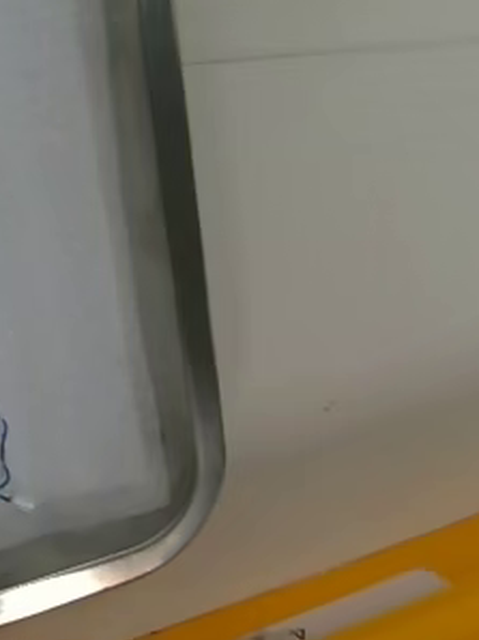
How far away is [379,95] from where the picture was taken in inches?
13.17

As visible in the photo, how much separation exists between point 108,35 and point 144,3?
21mm

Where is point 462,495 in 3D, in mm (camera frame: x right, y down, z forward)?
(101, 80, 399)

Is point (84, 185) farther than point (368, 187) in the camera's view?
No

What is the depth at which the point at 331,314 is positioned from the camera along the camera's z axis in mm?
343

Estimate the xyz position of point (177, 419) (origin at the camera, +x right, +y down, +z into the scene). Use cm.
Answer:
(-2.2, 3.5, 29.8)

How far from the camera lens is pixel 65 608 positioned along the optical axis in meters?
0.309

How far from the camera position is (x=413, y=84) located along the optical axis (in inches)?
13.45

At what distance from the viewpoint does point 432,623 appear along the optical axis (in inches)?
12.26

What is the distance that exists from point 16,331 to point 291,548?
153 mm

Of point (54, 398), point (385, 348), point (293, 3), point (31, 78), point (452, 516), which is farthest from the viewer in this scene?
point (452, 516)

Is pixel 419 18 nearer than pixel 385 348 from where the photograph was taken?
Yes

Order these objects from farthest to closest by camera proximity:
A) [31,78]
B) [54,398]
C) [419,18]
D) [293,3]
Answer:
[419,18], [293,3], [54,398], [31,78]

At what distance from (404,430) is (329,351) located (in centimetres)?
5.7

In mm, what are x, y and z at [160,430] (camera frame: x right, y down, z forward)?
(-29, 40, 306)

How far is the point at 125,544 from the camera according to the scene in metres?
0.288

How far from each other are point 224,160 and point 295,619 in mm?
178

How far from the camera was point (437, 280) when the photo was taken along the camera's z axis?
1.203 feet

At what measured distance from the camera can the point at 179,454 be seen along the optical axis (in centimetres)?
30.0

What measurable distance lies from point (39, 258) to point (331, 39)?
0.139m

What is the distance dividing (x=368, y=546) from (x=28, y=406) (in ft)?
0.563

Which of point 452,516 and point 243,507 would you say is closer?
point 243,507

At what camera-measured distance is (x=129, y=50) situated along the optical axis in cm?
27.6
